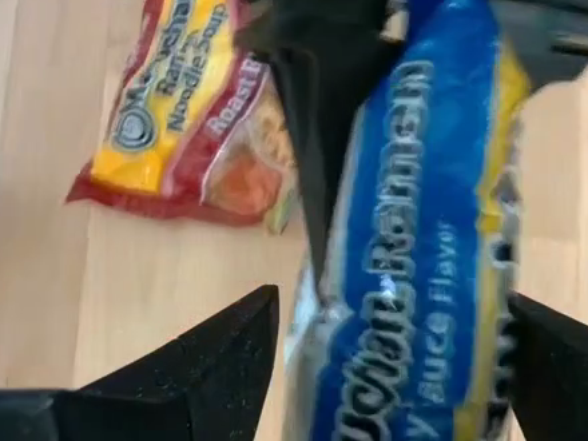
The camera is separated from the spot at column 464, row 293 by 7.9 cm.
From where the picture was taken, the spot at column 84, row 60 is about 24.8 cm away.
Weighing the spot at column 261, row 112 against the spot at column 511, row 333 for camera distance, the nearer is the spot at column 511, row 333.
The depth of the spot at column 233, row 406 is 7.7 cm.
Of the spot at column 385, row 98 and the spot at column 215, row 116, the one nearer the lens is the spot at column 385, row 98.
